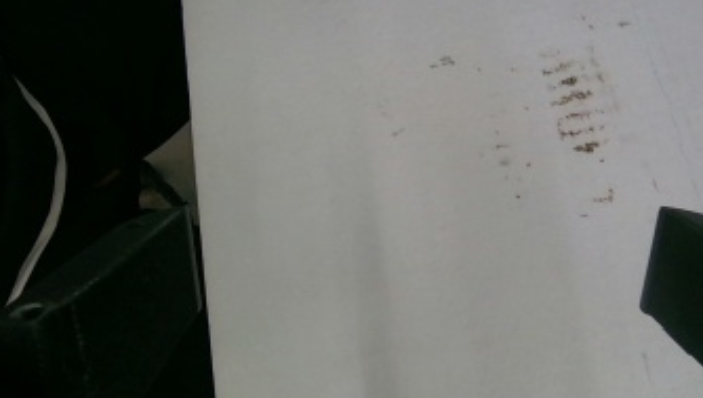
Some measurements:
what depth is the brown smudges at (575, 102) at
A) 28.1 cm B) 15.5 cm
A
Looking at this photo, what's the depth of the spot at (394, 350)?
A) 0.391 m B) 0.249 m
B
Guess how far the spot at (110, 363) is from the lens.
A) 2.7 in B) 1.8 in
A
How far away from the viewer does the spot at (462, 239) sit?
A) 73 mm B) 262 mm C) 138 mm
B
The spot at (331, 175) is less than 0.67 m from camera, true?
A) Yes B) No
A
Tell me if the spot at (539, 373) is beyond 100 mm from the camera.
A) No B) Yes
B
